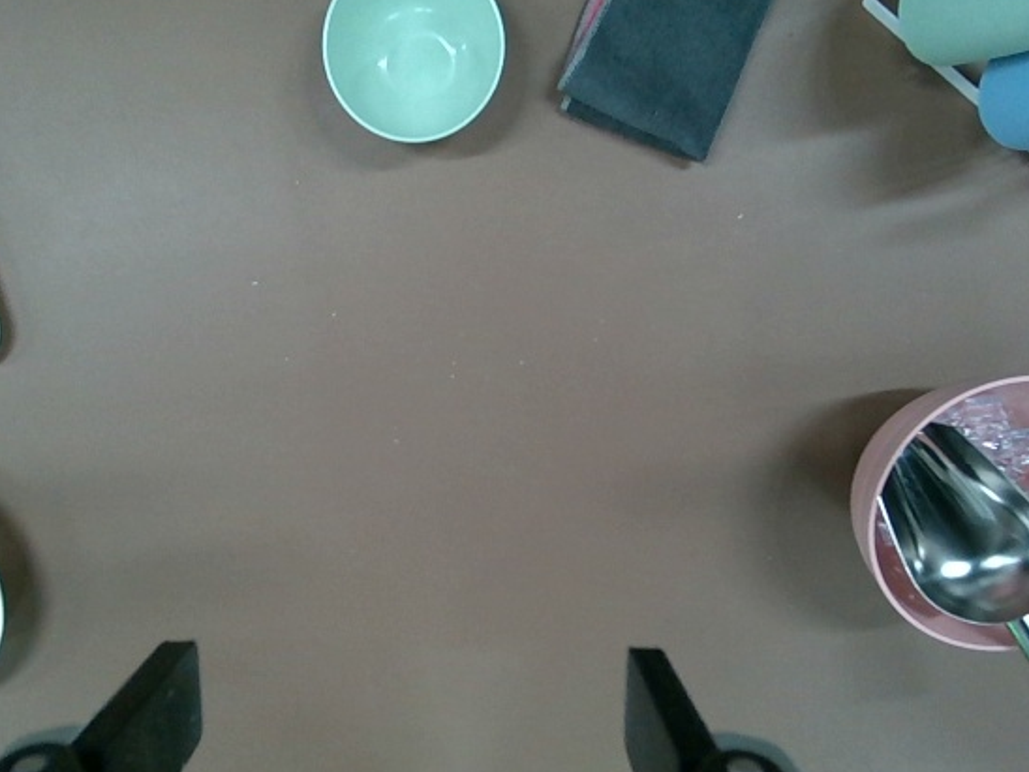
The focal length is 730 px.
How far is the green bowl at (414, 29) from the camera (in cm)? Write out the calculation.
Physical size ~ 12.0 cm
Opposite edges: (323, 45), (504, 45)
Size in the image = 504 - 323 = 181 px
Distance from the camera = focal length * physical size / size in the image = 730 * 12.0 / 181 = 48.4 cm
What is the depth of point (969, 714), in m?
0.62
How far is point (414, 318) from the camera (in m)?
0.57
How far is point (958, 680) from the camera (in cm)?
61.9
